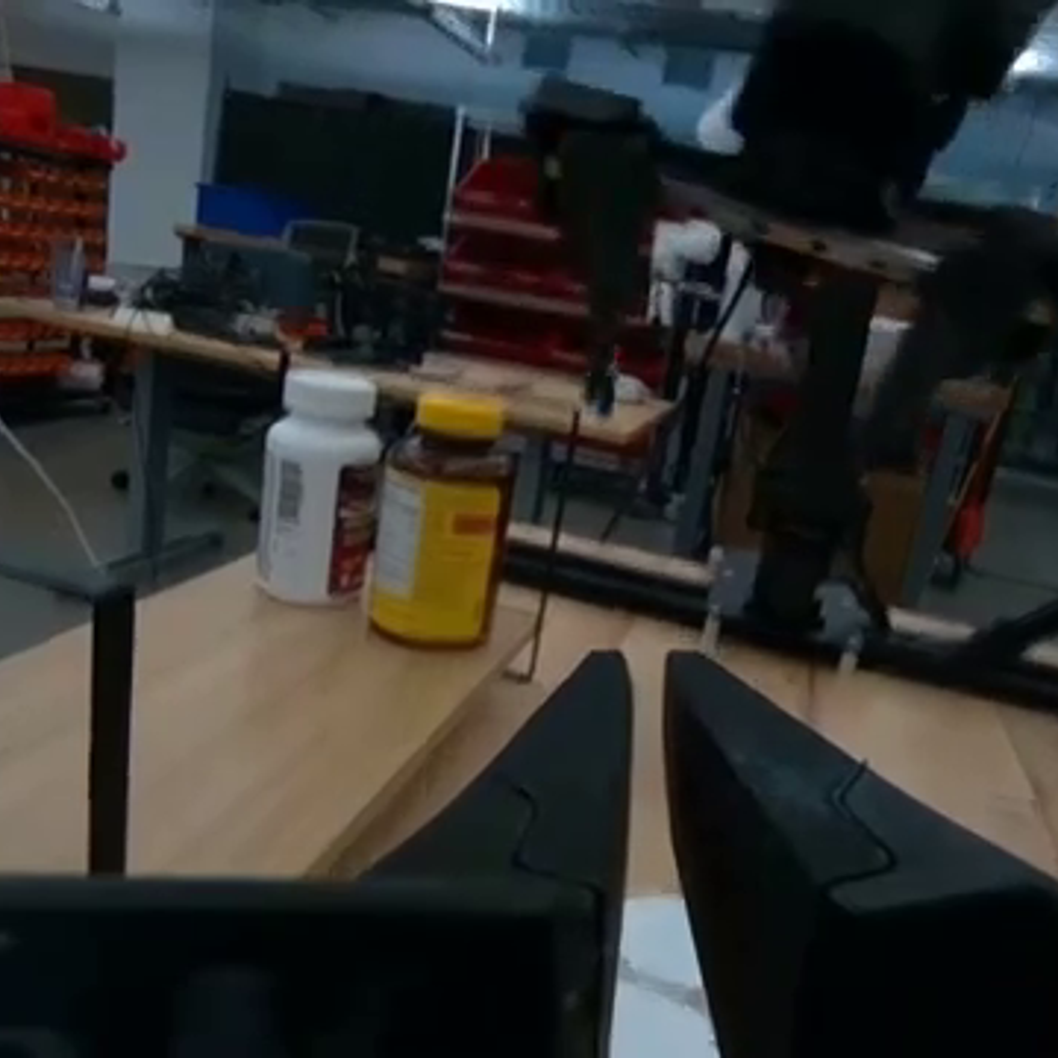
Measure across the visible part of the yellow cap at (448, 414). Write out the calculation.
Physical size ~ 4.4 cm
Endpoints: (419, 412), (501, 420)
Apparent size = sqrt((501 - 419)**2 + (420 - 412)**2) = 82 px
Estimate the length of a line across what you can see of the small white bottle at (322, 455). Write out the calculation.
Physical size ~ 13.3 cm
Endpoints: (312, 604), (328, 372)
Apparent size = sqrt((328 - 312)**2 + (604 - 372)**2) = 233 px
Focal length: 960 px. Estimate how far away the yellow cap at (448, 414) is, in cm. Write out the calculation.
Distance from the camera = focal length * physical size / apparent size = 960 * 4.4 / 82 = 51.5 cm
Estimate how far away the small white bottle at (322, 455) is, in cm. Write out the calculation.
Distance from the camera = focal length * physical size / apparent size = 960 * 13.3 / 233 = 54.8 cm
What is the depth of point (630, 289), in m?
0.291
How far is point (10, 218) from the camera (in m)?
4.004
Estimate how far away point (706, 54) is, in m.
4.432
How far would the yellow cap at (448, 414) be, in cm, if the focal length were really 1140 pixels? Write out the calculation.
Distance from the camera = focal length * physical size / apparent size = 1140 * 4.4 / 82 = 61.2 cm
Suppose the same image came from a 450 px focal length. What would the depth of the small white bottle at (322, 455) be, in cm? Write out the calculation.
Distance from the camera = focal length * physical size / apparent size = 450 * 13.3 / 233 = 25.7 cm
